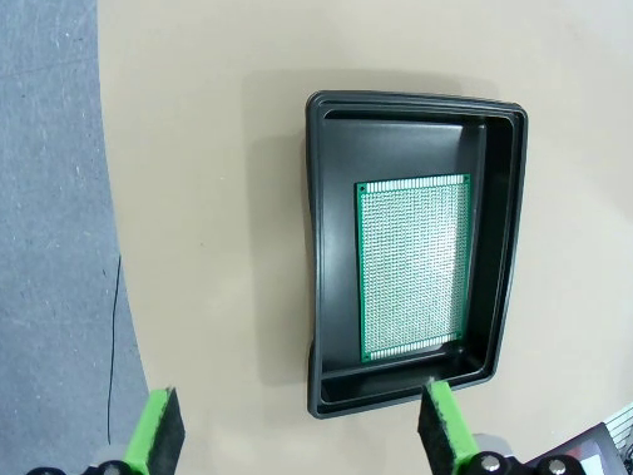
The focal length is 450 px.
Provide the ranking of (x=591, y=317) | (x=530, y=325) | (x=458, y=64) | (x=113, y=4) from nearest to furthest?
1. (x=113, y=4)
2. (x=458, y=64)
3. (x=530, y=325)
4. (x=591, y=317)

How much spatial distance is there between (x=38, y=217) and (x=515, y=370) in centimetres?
110.3

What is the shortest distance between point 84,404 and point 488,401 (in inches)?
47.48

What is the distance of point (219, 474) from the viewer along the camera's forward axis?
286 millimetres

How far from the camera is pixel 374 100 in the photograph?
21.8cm

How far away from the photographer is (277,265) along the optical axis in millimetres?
260

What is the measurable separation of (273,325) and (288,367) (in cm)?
3.3

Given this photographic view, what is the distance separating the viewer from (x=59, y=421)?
3.727ft

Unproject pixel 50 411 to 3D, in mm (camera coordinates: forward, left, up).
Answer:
(1120, 799, -519)

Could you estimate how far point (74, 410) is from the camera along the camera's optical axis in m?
1.142

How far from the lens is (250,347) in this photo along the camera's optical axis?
26.8 cm

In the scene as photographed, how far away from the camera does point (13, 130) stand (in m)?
0.928

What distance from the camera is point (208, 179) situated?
0.236 m

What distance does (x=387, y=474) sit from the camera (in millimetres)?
334

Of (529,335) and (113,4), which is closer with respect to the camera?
(113,4)

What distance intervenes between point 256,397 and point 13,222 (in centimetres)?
102.9

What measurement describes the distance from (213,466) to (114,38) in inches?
10.98

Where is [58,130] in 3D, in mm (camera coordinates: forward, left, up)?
(964, 632, 269)

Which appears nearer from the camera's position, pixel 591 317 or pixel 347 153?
pixel 347 153

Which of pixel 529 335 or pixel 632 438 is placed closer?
pixel 529 335

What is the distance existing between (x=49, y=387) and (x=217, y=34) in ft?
4.150

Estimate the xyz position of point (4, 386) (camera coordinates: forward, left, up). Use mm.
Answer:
(1059, 926, -436)

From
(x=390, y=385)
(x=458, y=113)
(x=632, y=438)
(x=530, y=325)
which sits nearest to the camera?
(x=458, y=113)
